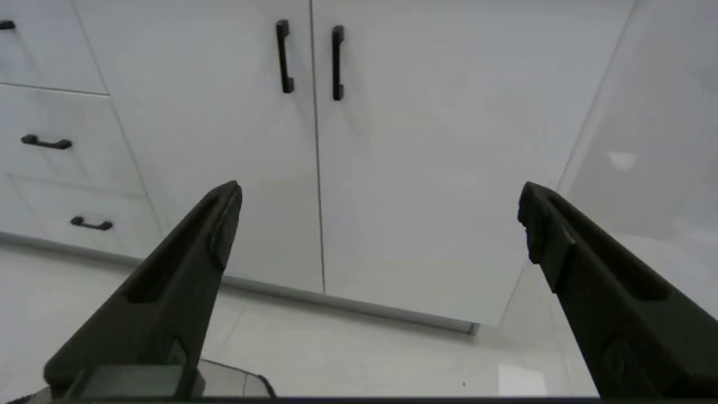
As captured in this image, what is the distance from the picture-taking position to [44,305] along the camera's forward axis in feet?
3.06

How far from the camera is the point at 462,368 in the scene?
79.8 centimetres

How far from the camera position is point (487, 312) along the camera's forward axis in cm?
75.1

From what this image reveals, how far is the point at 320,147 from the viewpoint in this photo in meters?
0.62

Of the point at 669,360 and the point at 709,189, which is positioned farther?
the point at 709,189

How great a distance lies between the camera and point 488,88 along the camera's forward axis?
1.642 feet

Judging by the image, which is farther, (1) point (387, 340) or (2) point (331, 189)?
(1) point (387, 340)

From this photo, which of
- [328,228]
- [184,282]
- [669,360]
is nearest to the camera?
[669,360]

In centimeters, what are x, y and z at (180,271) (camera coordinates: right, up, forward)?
(-4.0, -1.5, 8.4)

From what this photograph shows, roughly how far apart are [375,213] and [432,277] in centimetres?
18.5

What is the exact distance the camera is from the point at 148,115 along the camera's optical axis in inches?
25.95

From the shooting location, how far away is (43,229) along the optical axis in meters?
0.95

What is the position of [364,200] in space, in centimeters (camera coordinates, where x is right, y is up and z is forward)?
(1.6, 0.6, 66.1)

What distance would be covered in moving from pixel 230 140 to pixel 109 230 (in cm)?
47.6

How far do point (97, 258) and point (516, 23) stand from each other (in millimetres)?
1185

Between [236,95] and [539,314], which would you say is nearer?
[236,95]

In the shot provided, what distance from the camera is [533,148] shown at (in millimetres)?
533

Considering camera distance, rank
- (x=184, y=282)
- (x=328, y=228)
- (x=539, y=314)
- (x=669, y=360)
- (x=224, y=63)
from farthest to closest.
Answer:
(x=539, y=314), (x=328, y=228), (x=224, y=63), (x=184, y=282), (x=669, y=360)

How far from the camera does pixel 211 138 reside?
65.8 centimetres

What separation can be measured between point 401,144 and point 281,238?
13.31 inches

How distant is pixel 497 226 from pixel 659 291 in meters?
0.58

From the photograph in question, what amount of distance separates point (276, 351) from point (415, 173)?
533 millimetres

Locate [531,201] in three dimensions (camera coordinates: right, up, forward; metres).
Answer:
(0.056, 0.001, 0.115)
